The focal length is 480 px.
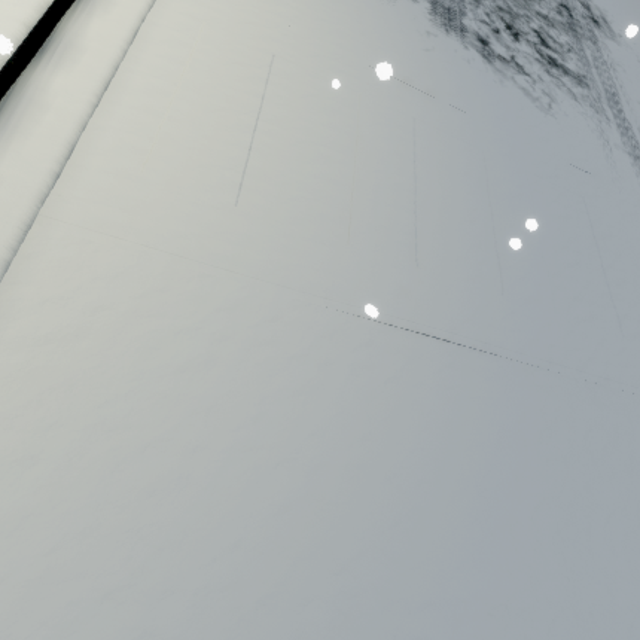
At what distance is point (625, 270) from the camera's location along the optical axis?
187 inches

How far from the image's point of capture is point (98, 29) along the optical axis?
359cm

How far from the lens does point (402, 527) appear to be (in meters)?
2.59

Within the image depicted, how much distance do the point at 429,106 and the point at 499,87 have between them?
5.04 feet

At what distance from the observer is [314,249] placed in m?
3.38

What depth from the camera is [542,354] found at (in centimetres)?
366

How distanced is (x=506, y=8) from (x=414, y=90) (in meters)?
3.75

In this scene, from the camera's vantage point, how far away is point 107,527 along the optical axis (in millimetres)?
2188

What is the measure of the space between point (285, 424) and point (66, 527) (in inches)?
42.0

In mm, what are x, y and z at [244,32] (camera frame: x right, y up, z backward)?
(-626, 2510, -4341)

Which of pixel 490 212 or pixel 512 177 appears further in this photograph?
pixel 512 177

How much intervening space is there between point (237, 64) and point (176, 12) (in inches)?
24.8

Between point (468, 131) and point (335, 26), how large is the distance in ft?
5.64

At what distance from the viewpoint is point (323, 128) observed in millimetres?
4065

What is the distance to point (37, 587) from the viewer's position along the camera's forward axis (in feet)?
6.62

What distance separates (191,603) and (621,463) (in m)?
3.15

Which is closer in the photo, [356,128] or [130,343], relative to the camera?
[130,343]

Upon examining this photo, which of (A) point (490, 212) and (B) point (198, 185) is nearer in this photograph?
(B) point (198, 185)

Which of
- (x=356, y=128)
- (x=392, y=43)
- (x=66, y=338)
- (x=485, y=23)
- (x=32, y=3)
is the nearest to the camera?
(x=66, y=338)

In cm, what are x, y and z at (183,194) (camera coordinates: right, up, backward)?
(-85, 80, -321)

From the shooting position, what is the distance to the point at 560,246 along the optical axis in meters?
4.52

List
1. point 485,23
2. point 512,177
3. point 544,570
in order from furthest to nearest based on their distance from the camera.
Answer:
point 485,23 → point 512,177 → point 544,570

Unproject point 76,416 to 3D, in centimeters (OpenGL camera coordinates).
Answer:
(-112, -45, -237)
